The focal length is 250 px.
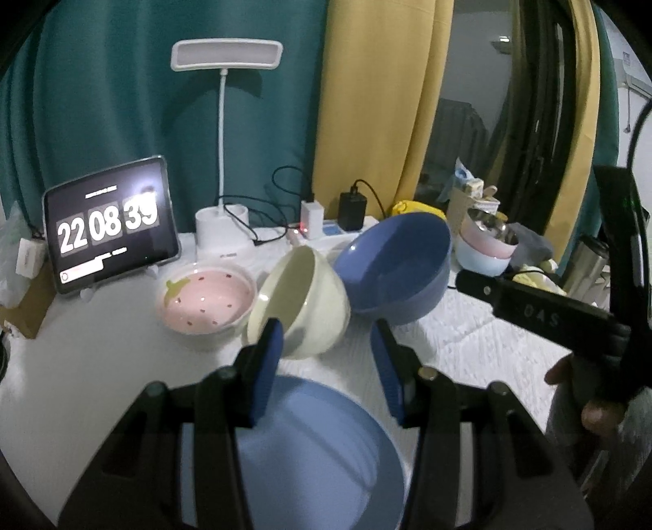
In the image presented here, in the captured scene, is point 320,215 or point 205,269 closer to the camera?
point 205,269

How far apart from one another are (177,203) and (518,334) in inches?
24.56

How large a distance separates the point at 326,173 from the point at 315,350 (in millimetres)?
323

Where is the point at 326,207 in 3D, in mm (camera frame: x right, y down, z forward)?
(4, -107, 476)

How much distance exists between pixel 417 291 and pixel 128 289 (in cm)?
38.5

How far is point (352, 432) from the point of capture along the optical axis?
174 mm

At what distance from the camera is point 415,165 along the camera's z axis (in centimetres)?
45.5

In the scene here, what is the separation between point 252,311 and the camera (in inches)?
10.56

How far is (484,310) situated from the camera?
336mm

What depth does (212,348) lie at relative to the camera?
24.0cm

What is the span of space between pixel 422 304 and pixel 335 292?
0.297 feet

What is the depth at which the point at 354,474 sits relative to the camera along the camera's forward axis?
0.15 meters

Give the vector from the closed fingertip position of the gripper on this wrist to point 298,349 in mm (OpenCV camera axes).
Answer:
(-21, 39, 73)

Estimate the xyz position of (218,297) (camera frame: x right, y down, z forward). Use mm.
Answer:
(-133, 43, 292)

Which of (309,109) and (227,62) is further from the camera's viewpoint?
(309,109)

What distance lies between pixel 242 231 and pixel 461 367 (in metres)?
0.38

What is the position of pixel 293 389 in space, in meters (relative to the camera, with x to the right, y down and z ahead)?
(-0.027, 0.112, 0.199)

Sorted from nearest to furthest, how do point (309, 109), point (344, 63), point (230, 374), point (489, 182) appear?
point (230, 374) → point (344, 63) → point (309, 109) → point (489, 182)

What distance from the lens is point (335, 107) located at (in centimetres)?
35.3

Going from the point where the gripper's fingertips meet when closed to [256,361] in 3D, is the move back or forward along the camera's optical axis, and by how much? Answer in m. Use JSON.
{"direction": "back", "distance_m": 0.045}

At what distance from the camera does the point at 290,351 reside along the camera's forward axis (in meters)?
0.20

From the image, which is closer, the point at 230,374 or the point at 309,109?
the point at 230,374

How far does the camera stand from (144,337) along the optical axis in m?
0.23

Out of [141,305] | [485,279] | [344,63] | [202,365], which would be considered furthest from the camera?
[344,63]

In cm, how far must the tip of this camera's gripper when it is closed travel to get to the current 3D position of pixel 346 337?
16.7

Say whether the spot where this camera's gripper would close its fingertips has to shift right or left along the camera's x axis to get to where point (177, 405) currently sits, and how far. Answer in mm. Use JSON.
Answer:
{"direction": "left", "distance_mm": 50}

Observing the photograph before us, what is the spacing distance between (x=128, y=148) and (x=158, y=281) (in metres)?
0.24
